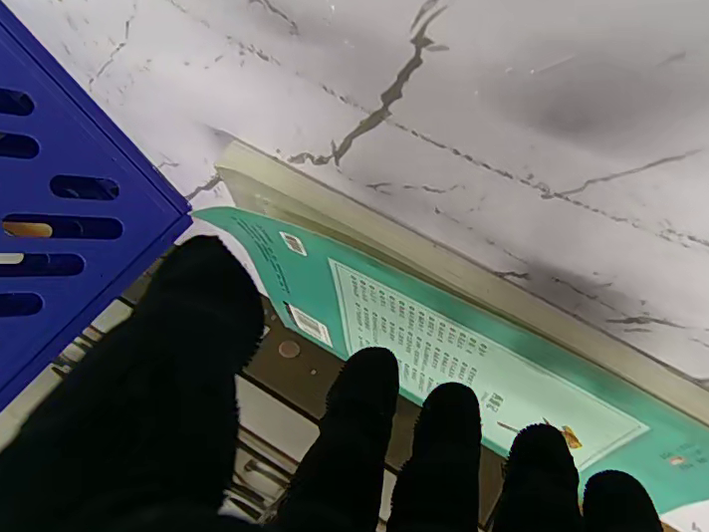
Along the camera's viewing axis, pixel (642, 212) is 11.6 centimetres out.
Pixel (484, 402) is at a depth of 22.5 centimetres.
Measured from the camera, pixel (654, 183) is 10.9 centimetres away.
